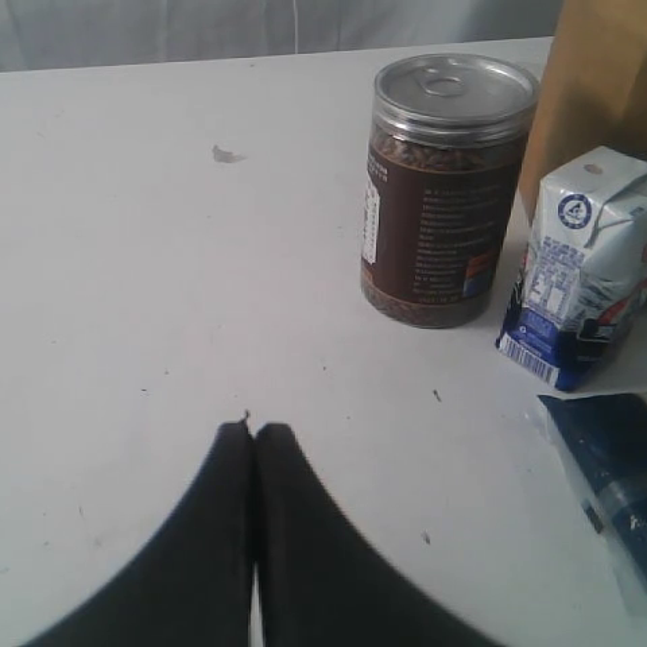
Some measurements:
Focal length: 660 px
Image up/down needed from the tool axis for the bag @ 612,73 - Up
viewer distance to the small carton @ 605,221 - 259 mm
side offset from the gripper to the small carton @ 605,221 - 137 mm right
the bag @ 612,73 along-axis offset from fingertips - 214 mm
